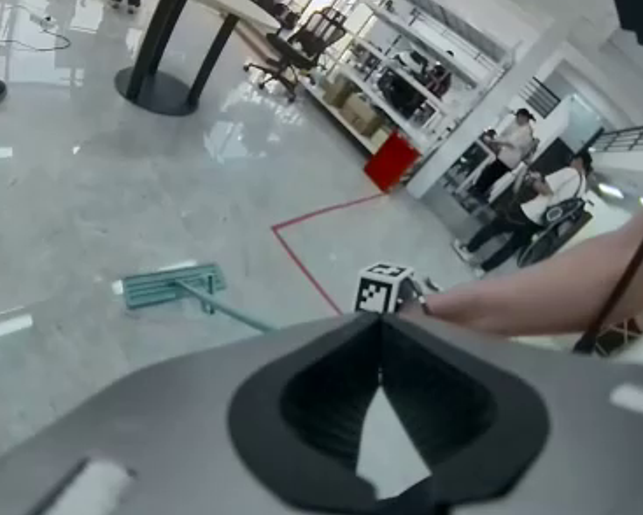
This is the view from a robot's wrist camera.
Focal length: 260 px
- the surface at 426,42 z distance from camera (feet): 5.7
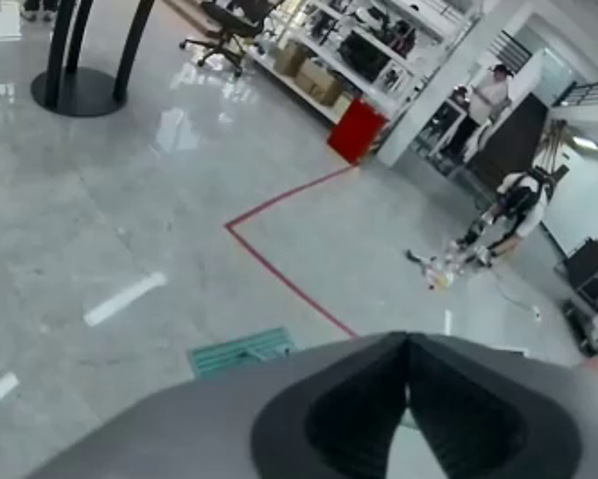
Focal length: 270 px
- the surface at 173,18 z distance from camera (feet): 8.0
